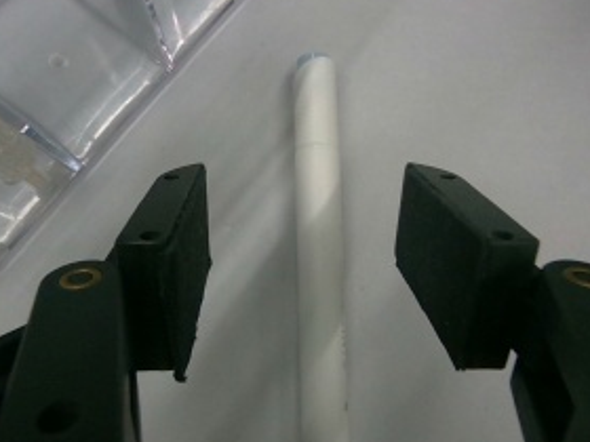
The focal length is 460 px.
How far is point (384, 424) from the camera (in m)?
0.13
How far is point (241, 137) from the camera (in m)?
0.14
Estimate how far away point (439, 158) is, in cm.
14.2
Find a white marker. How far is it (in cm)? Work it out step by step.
Location: (321, 230)
Edge pixels: (297, 264), (343, 263)
Apparent size = √((343 − 297)² + (264 − 263)²) = 46 px
Actual size ≈ 1.3 cm
Depth = focal length × actual size ÷ apparent size = 460 × 1.3 ÷ 46 = 13.0 cm
